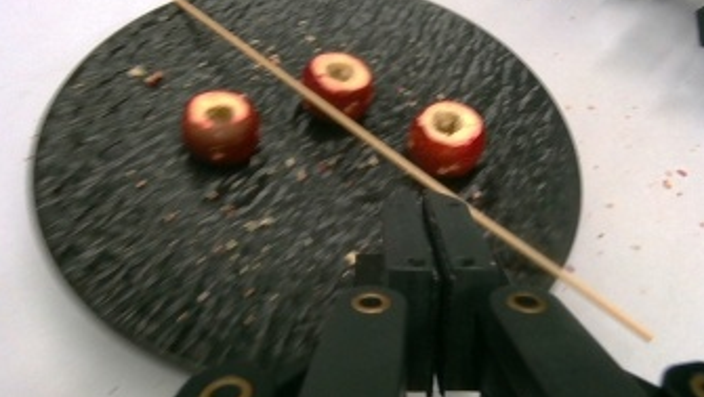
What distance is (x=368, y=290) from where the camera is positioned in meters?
0.074

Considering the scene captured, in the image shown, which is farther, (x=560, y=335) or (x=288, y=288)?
(x=288, y=288)

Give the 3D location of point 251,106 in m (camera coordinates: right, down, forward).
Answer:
(-0.040, -0.037, 0.183)

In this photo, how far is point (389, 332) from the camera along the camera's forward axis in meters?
0.064

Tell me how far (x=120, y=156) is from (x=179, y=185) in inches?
0.98

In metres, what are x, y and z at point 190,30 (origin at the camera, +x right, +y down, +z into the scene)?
(-0.076, -0.079, 0.219)

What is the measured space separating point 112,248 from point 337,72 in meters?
0.112

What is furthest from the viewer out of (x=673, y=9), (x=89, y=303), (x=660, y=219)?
(x=673, y=9)

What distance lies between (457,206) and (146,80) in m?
0.159

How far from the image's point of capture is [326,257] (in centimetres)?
16.3

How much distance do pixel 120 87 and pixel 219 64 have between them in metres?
0.044

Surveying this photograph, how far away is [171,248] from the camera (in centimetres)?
15.6

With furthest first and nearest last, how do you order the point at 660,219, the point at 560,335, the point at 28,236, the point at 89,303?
the point at 660,219
the point at 28,236
the point at 89,303
the point at 560,335

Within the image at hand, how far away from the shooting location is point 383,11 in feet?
0.790

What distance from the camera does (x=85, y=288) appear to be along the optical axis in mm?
138

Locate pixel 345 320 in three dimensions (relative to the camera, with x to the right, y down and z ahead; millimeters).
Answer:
(-1, 18, 67)

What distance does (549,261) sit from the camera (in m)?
0.155

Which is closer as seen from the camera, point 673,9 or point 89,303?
point 89,303

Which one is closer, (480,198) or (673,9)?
(480,198)

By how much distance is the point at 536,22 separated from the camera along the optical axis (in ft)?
0.922

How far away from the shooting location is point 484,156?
193 mm

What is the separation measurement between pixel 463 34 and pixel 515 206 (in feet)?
0.340

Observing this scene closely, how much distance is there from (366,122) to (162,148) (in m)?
0.085
